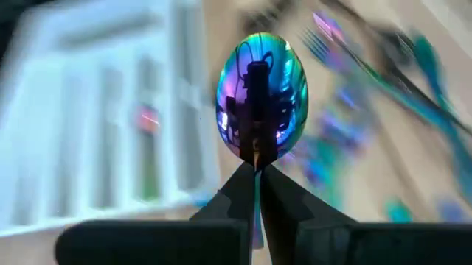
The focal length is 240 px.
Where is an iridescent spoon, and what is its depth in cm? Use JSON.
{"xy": [261, 92], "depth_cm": 8.7}
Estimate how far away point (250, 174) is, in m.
0.089
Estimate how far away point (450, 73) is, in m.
0.286
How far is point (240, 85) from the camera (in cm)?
8.9
